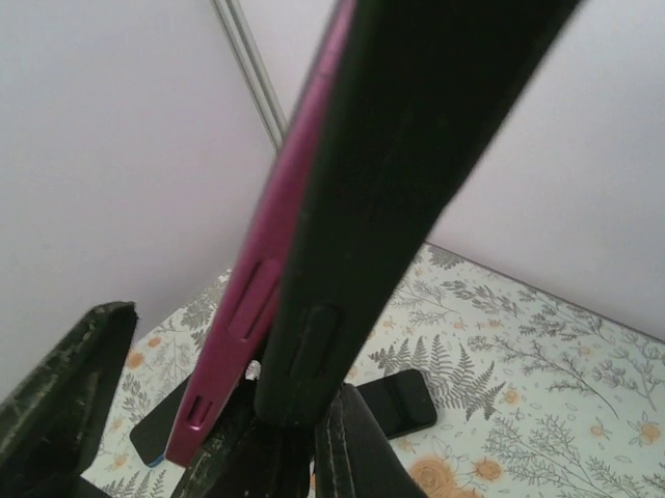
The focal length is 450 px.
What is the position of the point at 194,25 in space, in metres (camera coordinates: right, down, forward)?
(-0.204, -0.330, 0.646)

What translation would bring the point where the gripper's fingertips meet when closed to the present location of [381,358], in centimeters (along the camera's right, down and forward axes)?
(6.4, 10.0, 45.7)

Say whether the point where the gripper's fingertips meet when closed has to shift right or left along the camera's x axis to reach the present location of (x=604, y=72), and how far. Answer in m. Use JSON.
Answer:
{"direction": "right", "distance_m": 0.212}

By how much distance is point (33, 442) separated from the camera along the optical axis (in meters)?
0.095

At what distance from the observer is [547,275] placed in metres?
0.548

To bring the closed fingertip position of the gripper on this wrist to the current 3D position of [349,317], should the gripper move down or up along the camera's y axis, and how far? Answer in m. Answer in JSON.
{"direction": "up", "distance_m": 0.026}

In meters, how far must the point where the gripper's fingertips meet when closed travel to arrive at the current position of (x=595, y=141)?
0.398

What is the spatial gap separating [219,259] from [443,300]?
427mm

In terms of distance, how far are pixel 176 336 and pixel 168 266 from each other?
0.139 m

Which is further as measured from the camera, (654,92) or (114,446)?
(114,446)

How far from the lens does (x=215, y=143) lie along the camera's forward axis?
73.5 centimetres

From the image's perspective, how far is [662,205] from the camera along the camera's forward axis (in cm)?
39.0

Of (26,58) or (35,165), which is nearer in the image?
(26,58)

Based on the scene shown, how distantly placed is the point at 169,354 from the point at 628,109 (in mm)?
622

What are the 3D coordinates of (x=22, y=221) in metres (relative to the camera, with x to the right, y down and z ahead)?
(-0.428, -0.038, 0.586)

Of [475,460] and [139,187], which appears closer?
[475,460]

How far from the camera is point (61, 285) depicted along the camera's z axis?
650mm

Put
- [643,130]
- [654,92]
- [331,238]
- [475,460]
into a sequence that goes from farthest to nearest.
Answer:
[475,460]
[643,130]
[654,92]
[331,238]

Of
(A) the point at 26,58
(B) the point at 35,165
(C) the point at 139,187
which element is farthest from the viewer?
(C) the point at 139,187

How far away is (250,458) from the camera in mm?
63

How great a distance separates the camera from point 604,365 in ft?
1.552

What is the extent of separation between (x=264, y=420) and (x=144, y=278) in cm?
73.4

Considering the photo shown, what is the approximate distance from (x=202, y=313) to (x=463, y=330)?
1.303 feet

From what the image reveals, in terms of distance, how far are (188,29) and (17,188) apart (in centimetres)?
32.8

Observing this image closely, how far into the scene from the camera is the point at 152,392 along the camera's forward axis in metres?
0.611

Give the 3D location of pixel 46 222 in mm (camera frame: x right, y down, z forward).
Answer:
(-406, -38, 606)

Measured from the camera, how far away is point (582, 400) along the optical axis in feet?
1.488
